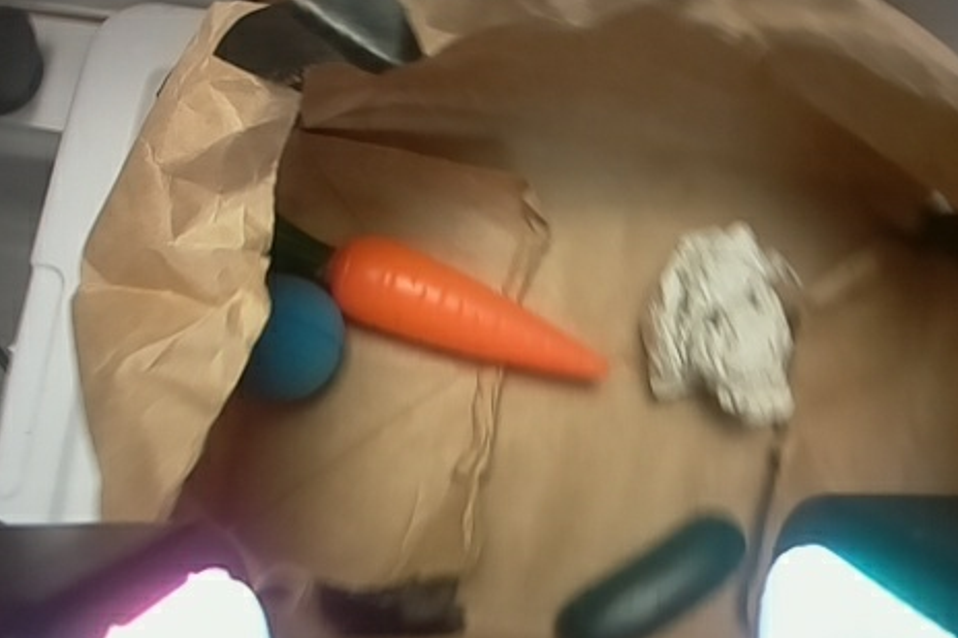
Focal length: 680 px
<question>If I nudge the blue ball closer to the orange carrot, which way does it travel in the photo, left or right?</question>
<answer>right</answer>
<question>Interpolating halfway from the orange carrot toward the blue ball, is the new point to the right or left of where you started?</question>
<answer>left</answer>
